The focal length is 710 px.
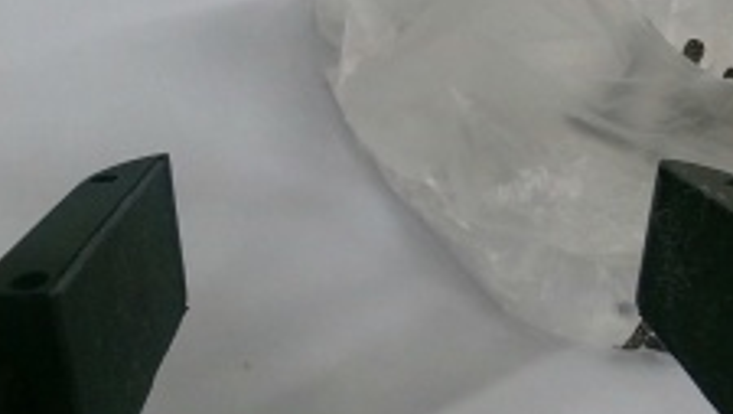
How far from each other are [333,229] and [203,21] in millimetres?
81

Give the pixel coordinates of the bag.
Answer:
(555, 44)

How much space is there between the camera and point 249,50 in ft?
0.69

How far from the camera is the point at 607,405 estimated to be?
16.2cm

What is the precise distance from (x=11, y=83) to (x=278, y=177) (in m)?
0.07

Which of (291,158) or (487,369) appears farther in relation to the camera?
(291,158)

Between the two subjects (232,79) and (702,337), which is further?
(232,79)

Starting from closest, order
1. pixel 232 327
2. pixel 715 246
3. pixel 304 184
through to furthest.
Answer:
pixel 715 246
pixel 232 327
pixel 304 184

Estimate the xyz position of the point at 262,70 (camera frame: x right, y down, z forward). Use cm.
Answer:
(-3.0, -3.9, 20.5)

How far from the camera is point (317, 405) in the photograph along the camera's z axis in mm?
150

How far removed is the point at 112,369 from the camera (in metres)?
0.08

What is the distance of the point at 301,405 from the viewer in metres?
0.15

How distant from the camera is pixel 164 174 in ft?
0.34

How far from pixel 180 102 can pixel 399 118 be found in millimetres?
60

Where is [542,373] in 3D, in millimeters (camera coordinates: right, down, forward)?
(41, 39, 164)

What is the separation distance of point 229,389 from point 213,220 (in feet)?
0.14

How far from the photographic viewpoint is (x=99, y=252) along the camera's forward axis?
8.0 cm

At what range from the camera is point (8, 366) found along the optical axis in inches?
2.85
